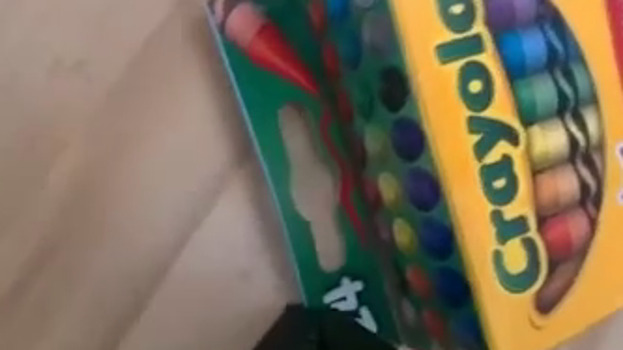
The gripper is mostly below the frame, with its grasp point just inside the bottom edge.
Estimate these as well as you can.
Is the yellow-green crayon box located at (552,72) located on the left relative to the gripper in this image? No.
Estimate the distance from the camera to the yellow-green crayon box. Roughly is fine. 9cm.
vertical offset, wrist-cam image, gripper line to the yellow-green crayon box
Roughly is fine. 5cm up.
